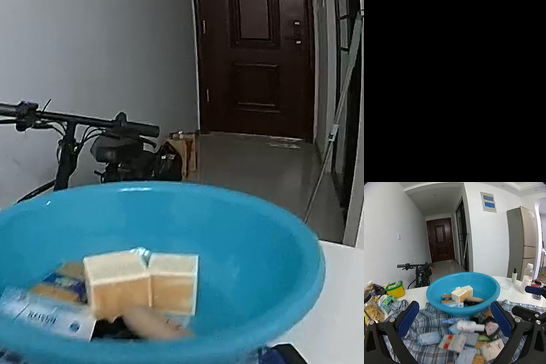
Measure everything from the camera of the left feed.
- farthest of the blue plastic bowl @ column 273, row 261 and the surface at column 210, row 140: surface at column 210, row 140
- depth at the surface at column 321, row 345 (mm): 378
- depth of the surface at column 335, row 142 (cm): 311.8
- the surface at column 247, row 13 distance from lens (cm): 386.9
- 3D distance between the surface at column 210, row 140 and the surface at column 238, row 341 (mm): 4058
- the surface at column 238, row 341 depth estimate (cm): 23.5
